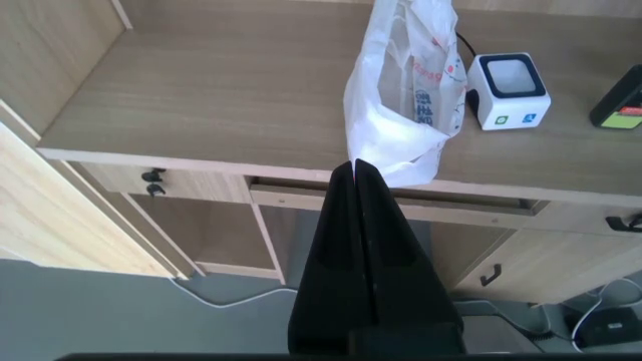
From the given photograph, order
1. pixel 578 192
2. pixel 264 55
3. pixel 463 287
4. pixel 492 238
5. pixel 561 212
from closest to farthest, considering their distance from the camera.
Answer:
pixel 578 192 < pixel 561 212 < pixel 264 55 < pixel 492 238 < pixel 463 287

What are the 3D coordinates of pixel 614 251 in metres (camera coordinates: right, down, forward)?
(0.591, 0.131, 0.656)

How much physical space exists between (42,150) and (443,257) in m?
1.017

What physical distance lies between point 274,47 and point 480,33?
1.430ft

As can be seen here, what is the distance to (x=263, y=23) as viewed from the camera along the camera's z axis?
0.703 meters

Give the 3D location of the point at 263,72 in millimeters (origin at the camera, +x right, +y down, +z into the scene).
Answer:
(-104, -208, 604)

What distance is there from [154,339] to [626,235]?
1.215 meters

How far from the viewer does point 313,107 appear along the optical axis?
0.551 m

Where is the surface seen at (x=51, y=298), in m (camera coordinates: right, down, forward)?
(-0.892, 0.374, 1.086)

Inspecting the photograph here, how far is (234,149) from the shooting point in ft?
1.633

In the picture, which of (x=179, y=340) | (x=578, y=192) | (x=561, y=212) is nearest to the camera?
(x=578, y=192)

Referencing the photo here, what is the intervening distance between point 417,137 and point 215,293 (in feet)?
3.074

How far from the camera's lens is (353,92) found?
1.414ft

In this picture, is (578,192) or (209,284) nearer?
(578,192)

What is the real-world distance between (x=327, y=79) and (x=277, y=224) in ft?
1.384

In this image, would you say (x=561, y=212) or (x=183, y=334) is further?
(x=183, y=334)

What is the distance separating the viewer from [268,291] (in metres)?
1.100

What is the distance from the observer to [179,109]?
546mm

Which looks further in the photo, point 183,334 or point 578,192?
point 183,334

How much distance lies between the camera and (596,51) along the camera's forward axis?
2.135 ft

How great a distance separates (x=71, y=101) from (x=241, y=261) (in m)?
0.637

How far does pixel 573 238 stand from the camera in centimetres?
62.4

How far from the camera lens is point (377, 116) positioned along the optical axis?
377mm
